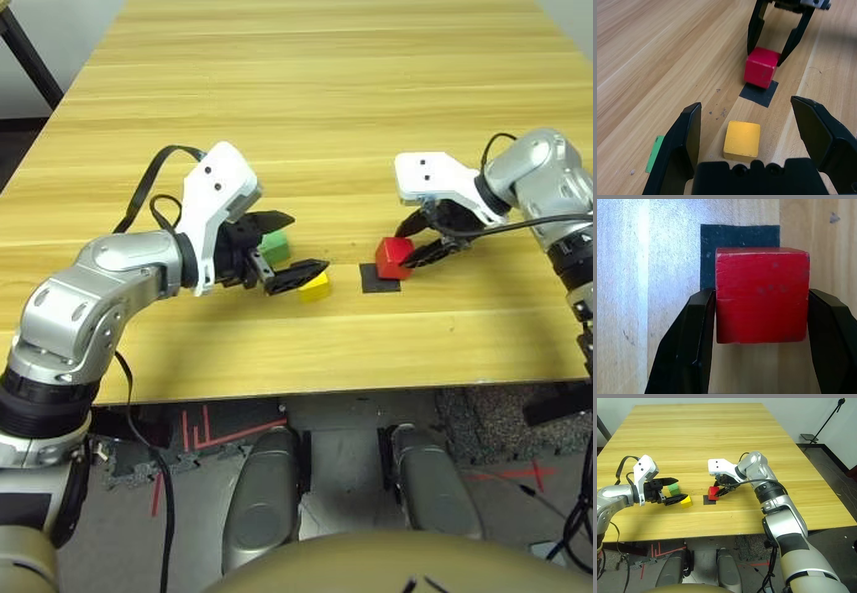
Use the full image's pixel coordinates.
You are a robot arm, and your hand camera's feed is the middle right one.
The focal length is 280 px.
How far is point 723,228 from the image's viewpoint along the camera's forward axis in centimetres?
16.8

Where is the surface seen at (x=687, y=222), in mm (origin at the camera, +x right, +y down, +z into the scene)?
(-24, -46, 168)

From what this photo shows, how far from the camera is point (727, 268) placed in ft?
0.364

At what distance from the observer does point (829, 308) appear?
0.100 meters

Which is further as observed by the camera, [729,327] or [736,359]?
[736,359]

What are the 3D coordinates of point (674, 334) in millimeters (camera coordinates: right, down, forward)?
(-17, 12, 89)

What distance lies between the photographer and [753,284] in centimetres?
11.2

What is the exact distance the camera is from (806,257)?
0.111 m

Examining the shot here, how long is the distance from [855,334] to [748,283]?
0.145 ft

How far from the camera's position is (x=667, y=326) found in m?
0.170

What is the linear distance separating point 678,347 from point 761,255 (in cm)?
5.0

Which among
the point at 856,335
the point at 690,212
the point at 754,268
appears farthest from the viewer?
the point at 690,212

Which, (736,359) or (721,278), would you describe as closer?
(721,278)

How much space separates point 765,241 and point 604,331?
0.112 m

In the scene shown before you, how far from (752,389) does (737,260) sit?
0.096 m

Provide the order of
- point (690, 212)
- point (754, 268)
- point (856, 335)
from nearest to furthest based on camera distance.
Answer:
1. point (856, 335)
2. point (754, 268)
3. point (690, 212)

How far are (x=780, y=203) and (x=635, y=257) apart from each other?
0.094 m

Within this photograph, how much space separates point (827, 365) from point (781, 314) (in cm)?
2.8

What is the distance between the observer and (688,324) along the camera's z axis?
0.092 m

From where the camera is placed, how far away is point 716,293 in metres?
0.113

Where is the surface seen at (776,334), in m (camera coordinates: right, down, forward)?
(0.021, 0.016, 0.118)

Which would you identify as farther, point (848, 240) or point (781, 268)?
point (848, 240)

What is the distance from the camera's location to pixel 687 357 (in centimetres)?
8.0
